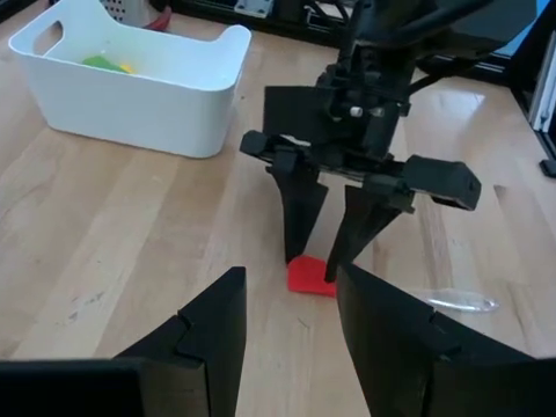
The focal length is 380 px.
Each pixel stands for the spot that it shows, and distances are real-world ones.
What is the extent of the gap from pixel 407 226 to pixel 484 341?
30.5 cm

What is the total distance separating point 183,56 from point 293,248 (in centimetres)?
26.4

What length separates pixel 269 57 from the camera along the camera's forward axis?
529mm

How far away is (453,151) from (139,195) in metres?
0.36

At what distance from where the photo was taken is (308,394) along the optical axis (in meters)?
0.24

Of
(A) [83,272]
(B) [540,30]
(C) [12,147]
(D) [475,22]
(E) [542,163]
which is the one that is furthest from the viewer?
(B) [540,30]

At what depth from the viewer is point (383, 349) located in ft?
0.25

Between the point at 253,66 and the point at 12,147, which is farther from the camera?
the point at 253,66

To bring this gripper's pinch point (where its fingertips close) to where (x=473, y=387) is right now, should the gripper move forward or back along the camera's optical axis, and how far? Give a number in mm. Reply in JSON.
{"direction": "back", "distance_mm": 59}

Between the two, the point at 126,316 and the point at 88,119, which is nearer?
the point at 126,316

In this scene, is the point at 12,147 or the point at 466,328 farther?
the point at 12,147

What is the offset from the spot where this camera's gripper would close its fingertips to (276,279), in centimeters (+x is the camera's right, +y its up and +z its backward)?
(-0.5, -3.5, -18.2)

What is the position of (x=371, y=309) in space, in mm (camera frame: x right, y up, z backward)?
(20, -22, -82)

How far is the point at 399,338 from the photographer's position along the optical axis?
0.232 ft

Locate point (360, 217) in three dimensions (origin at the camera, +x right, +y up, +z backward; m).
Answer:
(0.056, -0.006, -0.262)

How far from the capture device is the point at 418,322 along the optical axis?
2.79 inches

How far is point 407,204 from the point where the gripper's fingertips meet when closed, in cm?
16.3

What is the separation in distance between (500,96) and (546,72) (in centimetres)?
5.8

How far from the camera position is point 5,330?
8.93 inches

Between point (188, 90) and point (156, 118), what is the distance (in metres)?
0.04

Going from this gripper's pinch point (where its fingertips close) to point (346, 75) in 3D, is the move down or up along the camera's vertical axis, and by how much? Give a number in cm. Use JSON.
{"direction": "up", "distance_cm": 10.5}

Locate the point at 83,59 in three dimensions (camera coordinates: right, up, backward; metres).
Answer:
(-0.218, 0.167, -0.407)

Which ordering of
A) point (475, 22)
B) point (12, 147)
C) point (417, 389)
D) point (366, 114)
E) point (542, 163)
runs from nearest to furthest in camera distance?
point (417, 389) < point (475, 22) < point (366, 114) < point (12, 147) < point (542, 163)

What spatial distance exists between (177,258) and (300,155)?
125mm

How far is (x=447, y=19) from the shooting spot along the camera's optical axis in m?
0.19

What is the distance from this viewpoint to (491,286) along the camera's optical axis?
1.080 ft

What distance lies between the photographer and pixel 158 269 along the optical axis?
0.28 meters
